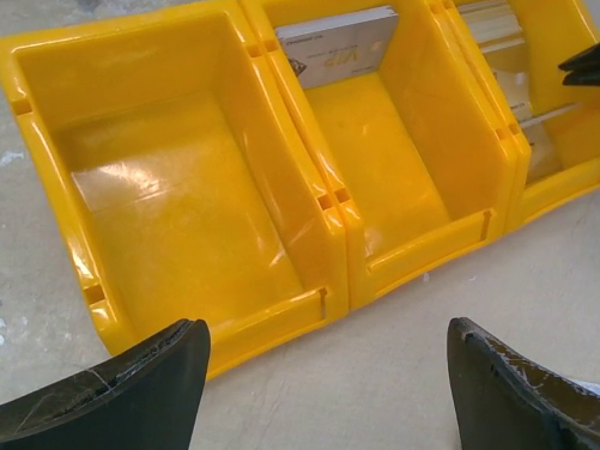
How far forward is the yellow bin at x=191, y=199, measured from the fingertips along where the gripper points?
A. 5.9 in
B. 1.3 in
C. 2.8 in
A
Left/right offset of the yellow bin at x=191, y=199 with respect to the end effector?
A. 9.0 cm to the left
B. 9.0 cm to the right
A
